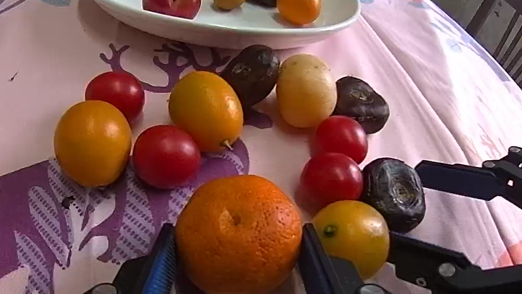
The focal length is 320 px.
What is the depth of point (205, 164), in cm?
16.0
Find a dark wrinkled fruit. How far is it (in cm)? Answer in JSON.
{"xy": [393, 189], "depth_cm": 14.7}
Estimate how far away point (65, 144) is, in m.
0.120
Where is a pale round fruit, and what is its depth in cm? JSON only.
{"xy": [307, 91], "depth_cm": 16.6}
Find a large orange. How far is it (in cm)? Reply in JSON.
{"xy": [237, 229], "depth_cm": 10.0}
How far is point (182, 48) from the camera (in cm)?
21.7
